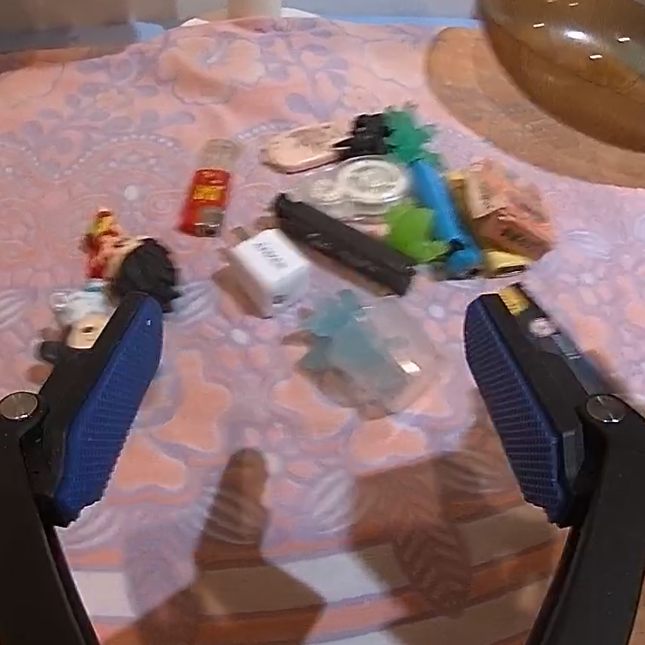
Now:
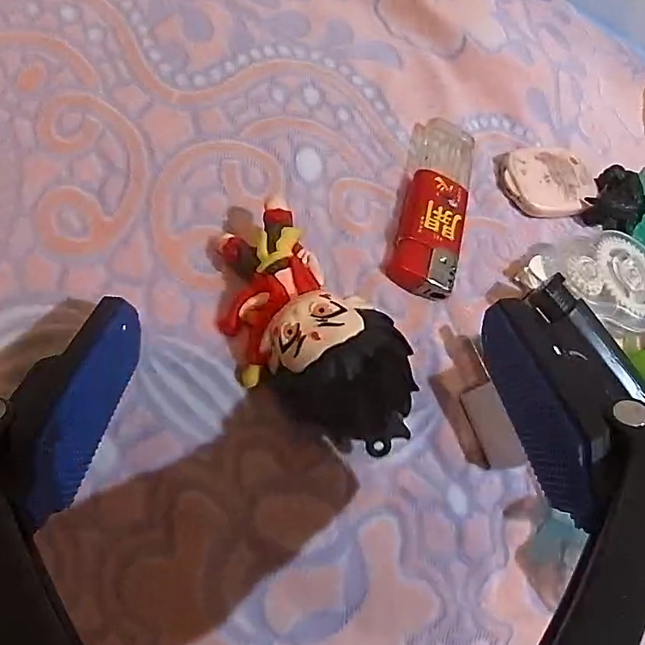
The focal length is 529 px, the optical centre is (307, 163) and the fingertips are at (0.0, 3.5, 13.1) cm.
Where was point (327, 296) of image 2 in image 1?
[120, 236]
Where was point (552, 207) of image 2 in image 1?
[304, 160]
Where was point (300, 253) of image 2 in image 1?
[112, 226]
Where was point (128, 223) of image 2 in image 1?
[39, 247]
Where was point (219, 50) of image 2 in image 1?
[75, 153]
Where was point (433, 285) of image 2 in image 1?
[202, 226]
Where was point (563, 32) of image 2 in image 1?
[325, 44]
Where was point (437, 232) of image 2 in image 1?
[204, 198]
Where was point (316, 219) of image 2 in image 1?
[135, 217]
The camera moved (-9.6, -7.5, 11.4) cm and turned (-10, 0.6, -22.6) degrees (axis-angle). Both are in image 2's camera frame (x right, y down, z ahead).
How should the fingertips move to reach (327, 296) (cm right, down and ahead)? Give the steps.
Match in image 1: (120, 236)
Lens distortion: small
With the camera's turn undone = (120, 236) rotated by (10, -0.6, 22.6) degrees = (117, 67)
Disparity in y = 67 - 296 = -229 px
Pixels from centre = 67 - 163 = -96 px
Depth = (focal length × move down - pixels from centre × move ahead) / disparity = (529 × (-7.5) - (-96) × 11.4) / (-229) = (-3967.5 - (-1094.4)) / (-229) = -2873.1 / (-229) = 12.5 cm
Right of the camera = (x - centre x) × depth / focal length = (327 - 307) × 12.5 / 529 = 0.5 cm
Down from the camera = (y - centre y) × depth / focal length = (296 - 163) × 12.5 / 529 = 3.1 cm
From the fingertips = (right, down, depth) - fingertips = (0.5, 3.1, 12.5) - (0.0, 3.5, 13.1) = (0.5, -0.4, -0.6) cm
Between the fingers? yes
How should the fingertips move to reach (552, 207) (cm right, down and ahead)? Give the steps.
Match in image 1: (304, 160)
Lens distortion: too large to triangulate
Estimated depth ≈ 20.2 cm
Right of the camera ≈ 10.2 cm
Down from the camera ≈ 1.8 cm
From the fingertips = (right, down, depth) - fingertips = (10.2, 1.8, 20.2) - (0.0, 3.5, 13.1) = (10.2, -1.7, 7.1) cm
Between the fingers? no
